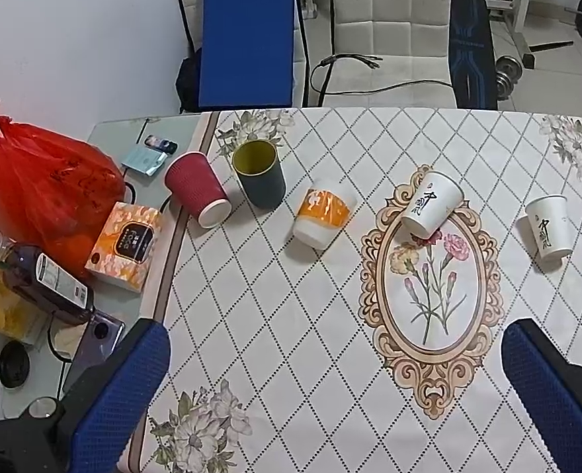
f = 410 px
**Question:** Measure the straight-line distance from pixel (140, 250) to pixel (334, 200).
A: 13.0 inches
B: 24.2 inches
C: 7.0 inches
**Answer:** A

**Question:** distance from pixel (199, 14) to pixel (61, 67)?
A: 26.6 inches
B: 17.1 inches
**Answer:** A

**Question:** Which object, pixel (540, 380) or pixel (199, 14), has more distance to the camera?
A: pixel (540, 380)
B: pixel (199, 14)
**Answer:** B

